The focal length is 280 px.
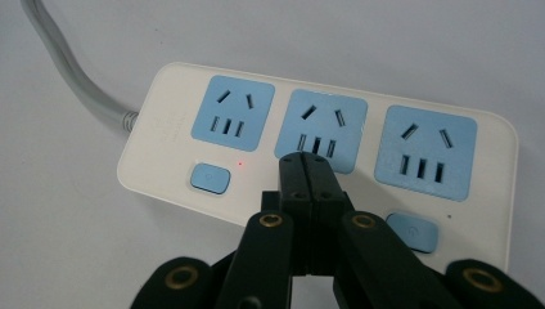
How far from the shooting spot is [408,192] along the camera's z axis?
0.10m

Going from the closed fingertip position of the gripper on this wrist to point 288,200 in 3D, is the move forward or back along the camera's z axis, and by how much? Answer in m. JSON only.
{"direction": "back", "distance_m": 0.037}

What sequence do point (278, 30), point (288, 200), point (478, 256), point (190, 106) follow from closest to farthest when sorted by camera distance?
point (288, 200) < point (478, 256) < point (190, 106) < point (278, 30)

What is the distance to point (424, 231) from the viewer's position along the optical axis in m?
0.10

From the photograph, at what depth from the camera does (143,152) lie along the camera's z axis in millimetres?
134

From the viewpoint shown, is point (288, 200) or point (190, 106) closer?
point (288, 200)

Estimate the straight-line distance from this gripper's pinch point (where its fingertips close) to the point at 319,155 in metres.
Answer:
0.01

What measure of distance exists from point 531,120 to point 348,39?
0.317 ft

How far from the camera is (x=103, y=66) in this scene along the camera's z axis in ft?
0.64

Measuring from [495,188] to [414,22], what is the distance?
4.00 inches

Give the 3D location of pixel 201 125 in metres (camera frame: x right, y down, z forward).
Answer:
(-0.033, -0.014, 0.132)

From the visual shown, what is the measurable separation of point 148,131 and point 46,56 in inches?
5.81

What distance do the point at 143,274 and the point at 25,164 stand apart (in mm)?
119

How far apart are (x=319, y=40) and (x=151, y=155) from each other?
114 mm

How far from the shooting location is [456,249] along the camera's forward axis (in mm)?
97

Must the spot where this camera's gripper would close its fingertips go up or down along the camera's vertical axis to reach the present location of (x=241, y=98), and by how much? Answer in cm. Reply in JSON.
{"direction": "up", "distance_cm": 3.3}

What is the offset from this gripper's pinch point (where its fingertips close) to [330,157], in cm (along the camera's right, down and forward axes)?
(1.5, -0.5, 0.2)

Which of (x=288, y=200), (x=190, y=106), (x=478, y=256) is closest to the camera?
(x=288, y=200)

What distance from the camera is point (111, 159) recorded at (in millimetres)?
172

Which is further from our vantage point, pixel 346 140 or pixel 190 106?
pixel 190 106

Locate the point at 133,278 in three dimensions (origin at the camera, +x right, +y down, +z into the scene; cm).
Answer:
(-7.4, 6.6, 14.8)

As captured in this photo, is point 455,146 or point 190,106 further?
point 190,106

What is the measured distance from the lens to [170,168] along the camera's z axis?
0.13 m

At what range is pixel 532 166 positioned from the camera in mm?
124

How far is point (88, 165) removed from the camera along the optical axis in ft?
0.57

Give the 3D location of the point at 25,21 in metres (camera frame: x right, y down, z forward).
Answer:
(-0.202, -0.109, 0.228)

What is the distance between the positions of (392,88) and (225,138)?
0.09 meters
